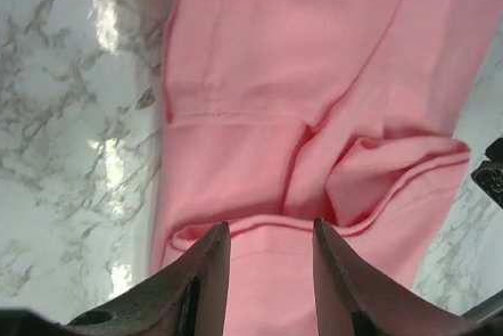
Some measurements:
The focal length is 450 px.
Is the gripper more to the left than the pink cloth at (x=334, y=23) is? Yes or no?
Yes
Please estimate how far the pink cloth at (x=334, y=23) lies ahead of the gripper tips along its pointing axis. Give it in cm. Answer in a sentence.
Ignoring sideways offset, the pink cloth at (x=334, y=23) is ahead of the fingertips along the approach axis by 9.0 centimetres.
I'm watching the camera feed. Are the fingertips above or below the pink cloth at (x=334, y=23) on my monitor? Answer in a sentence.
The fingertips appear below the pink cloth at (x=334, y=23) in the picture.
